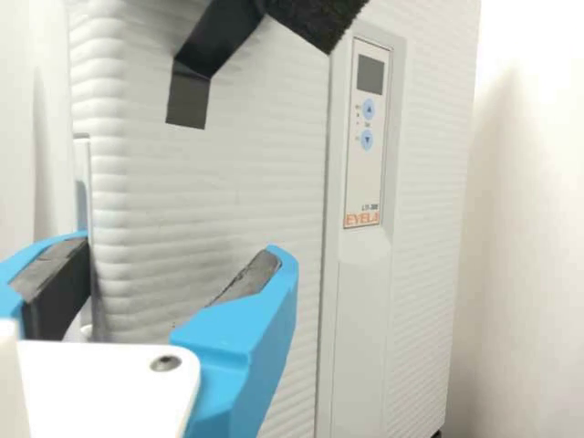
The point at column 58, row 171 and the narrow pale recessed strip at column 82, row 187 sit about 1.7 centimetres from each other.
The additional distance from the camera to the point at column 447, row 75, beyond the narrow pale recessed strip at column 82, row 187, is 6.2 centimetres.
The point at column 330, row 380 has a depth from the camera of 15.3 centimetres.
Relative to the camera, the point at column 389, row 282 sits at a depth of 16.7 centimetres.
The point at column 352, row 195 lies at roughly 14.9 centimetres from the camera.
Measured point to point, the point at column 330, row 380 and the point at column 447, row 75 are 13.5 centimetres apart.
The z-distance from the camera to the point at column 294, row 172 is 13.4 centimetres.
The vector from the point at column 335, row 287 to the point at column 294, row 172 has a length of 4.7 centimetres.
